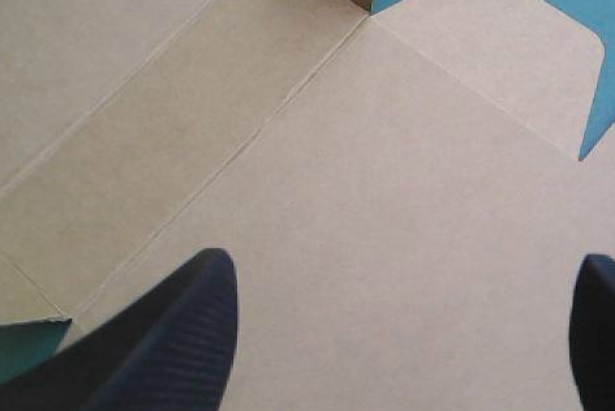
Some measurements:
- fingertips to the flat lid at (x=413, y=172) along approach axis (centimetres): 29
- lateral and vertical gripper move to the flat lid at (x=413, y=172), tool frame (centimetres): right: 1; down: 11
